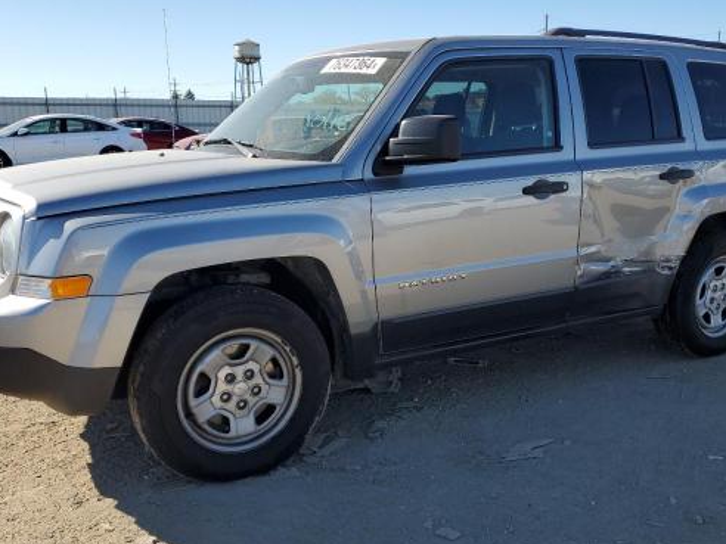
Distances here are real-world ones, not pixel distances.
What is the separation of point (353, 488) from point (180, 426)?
2.59 feet

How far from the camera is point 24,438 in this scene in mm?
3880

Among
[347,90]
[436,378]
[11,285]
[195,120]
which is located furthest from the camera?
[195,120]

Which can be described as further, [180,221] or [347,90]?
[347,90]

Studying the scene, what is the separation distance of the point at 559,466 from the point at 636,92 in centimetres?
232

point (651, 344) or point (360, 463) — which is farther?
point (651, 344)

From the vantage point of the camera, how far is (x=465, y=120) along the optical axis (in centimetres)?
396

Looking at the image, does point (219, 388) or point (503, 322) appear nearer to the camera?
point (219, 388)

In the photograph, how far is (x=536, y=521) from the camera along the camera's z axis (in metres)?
3.10

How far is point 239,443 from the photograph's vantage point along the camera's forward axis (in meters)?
3.44

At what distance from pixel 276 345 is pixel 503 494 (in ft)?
3.87

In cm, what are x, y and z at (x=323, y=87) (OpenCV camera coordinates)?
(-21, -98, 410)

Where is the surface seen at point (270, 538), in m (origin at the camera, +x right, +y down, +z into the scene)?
(-0.36, 1.03, 2.99)

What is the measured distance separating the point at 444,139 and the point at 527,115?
37.2 inches

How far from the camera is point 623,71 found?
453cm

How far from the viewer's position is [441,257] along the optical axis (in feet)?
12.4

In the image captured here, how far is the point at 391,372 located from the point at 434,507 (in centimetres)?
158

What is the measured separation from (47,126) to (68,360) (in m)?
17.8

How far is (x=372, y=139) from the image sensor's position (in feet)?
11.9

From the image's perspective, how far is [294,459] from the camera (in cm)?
364

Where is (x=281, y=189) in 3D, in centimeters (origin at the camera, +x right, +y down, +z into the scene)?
(-36, -37, 341)

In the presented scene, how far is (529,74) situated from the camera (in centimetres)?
418

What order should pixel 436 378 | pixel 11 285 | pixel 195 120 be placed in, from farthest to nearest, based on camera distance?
pixel 195 120
pixel 436 378
pixel 11 285
